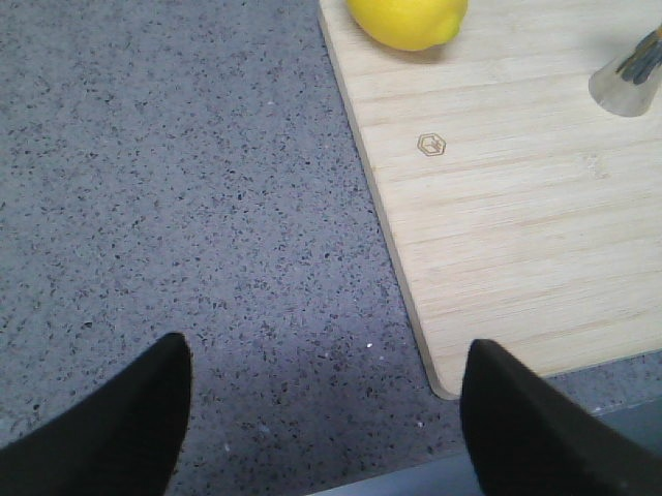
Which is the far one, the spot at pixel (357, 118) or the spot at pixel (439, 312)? spot at pixel (357, 118)
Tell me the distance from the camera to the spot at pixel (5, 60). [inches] 12.9
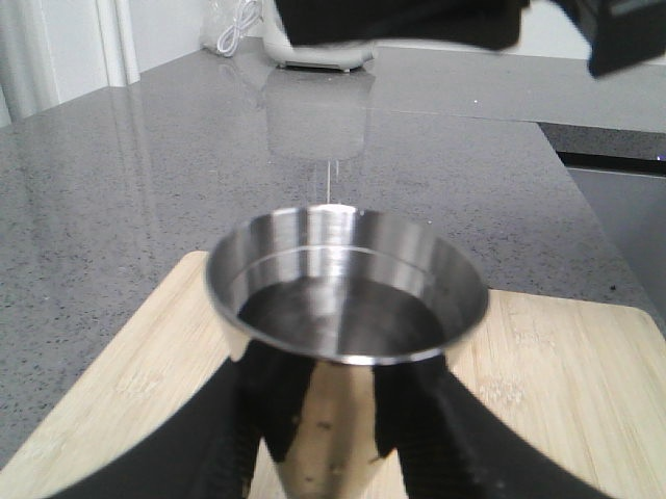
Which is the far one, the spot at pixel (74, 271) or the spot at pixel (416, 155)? spot at pixel (416, 155)
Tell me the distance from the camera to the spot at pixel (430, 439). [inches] 3.8
